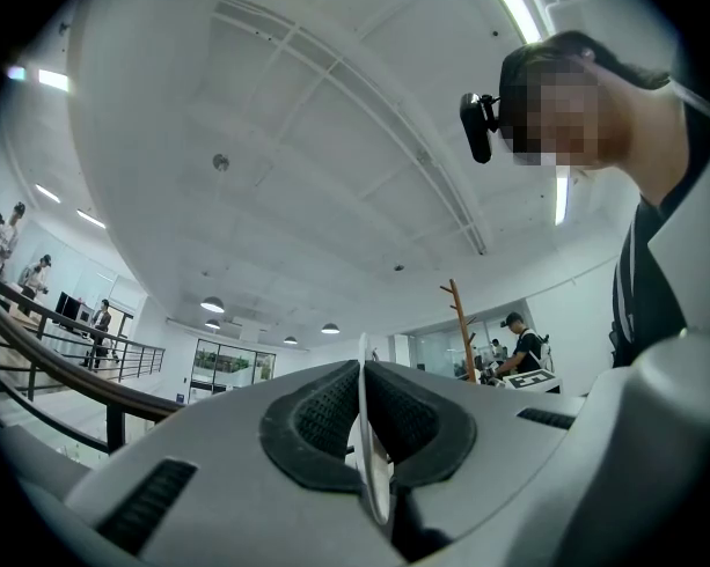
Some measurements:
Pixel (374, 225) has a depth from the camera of 3.05 meters.
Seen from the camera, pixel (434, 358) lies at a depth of 5.48 meters.
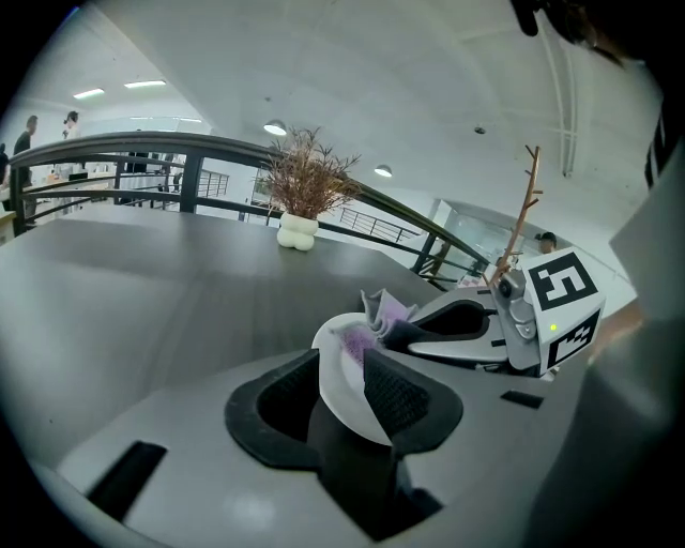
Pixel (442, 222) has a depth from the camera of 4.99 meters.
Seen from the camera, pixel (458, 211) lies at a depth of 4.78 meters.
